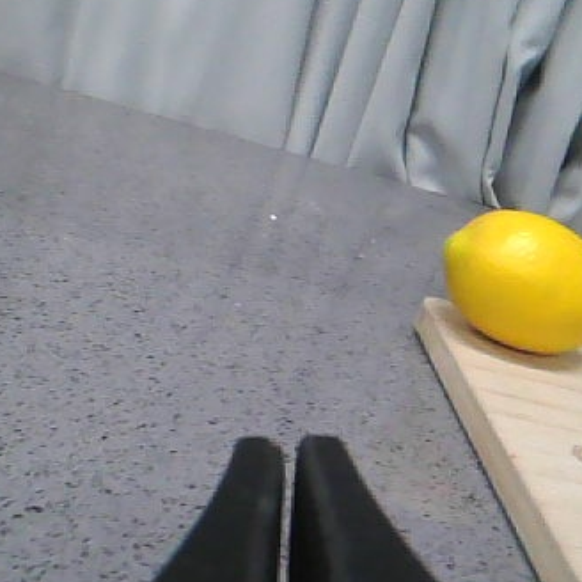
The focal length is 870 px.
[request] How far left or right should I steer the arm to line up with the lemon at (526, 277) (millimeters)? A rough figure will do. Digits only. Positive means right.
[reply] 109
[request] how far do I still have to push forward to be even with the lemon at (526, 277)
In millimeters, please. A rough figure will do. Digits only.
[reply] 265
